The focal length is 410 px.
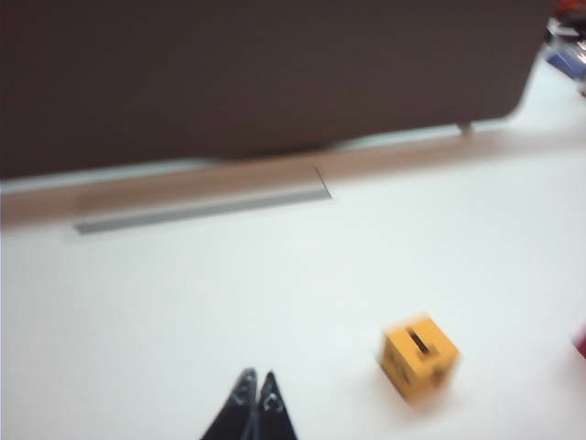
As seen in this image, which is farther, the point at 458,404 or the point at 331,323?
the point at 331,323

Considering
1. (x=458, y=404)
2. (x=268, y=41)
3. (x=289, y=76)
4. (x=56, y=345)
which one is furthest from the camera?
(x=289, y=76)

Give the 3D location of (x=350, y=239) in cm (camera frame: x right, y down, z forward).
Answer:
(6.9, 2.6, 58.0)

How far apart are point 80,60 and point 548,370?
2.194 feet

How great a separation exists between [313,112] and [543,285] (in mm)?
423

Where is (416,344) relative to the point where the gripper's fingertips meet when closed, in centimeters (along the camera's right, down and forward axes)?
(11.6, 7.6, 29.1)

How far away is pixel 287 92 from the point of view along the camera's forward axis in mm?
662

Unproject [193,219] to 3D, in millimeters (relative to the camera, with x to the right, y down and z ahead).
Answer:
(-160, -2, 620)

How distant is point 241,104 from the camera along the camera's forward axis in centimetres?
65.7

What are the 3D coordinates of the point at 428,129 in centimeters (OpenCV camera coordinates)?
(24.2, -17.3, 78.7)

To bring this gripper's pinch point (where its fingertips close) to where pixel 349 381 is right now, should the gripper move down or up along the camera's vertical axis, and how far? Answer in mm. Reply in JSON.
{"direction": "down", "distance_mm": 120}

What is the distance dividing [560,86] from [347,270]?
0.854m

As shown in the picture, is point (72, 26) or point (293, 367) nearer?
point (293, 367)

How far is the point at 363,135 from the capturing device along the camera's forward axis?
2.483ft

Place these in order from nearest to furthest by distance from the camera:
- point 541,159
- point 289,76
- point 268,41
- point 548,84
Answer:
point 268,41 < point 289,76 < point 541,159 < point 548,84

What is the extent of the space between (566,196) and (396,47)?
35.4cm

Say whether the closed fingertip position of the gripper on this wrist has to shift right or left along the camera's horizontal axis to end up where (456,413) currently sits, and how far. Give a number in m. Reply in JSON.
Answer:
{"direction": "right", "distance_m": 0.152}

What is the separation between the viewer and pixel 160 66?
0.590 metres

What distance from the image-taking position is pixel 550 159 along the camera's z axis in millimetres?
747

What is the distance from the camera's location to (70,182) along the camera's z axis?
70.4 cm

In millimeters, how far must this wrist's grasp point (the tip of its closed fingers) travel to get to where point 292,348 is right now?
359

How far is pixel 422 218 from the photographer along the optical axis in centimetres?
61.6

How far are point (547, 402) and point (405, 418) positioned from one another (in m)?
0.137

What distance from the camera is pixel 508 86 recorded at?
2.483 feet

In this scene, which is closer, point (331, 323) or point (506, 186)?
point (331, 323)

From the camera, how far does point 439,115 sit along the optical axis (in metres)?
0.766

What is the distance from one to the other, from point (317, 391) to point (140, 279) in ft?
0.870
